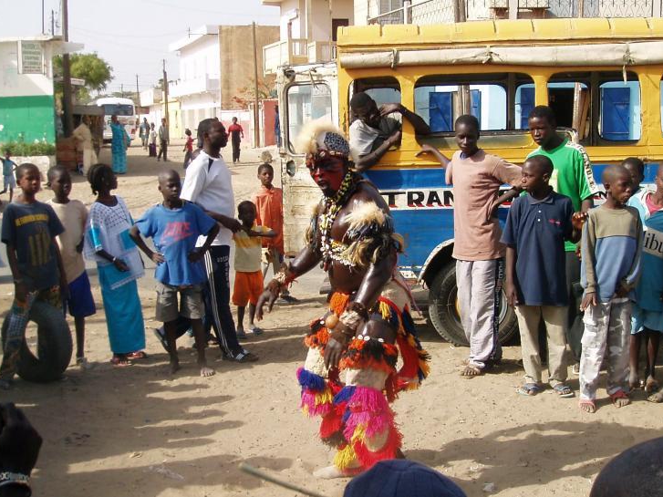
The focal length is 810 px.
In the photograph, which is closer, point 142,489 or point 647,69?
point 142,489

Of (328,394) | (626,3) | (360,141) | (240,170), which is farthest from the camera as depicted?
(240,170)

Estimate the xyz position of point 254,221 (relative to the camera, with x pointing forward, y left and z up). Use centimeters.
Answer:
(771, 73, 26)

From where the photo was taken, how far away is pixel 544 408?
5509 millimetres

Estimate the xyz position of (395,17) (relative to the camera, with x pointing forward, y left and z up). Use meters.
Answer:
(24.63, -1.95, 7.06)

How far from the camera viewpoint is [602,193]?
21.3 ft

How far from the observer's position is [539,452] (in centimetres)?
477

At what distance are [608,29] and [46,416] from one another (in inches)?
206

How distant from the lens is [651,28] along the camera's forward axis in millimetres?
6531

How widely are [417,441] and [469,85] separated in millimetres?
3253

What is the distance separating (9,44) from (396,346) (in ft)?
75.6

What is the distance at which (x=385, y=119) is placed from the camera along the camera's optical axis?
22.6ft

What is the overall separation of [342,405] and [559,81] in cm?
385

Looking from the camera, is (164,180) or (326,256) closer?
(326,256)

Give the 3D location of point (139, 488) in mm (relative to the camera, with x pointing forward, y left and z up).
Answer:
(4380, 1037, -1299)

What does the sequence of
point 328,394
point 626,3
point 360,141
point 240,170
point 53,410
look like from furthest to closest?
point 240,170, point 626,3, point 360,141, point 53,410, point 328,394

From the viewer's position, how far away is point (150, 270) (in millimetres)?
10820

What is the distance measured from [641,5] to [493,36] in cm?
1071

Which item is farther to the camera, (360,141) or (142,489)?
(360,141)

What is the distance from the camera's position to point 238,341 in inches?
275

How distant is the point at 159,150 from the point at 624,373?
29.9 m

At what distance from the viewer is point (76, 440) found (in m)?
5.07

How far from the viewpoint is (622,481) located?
4.29 ft
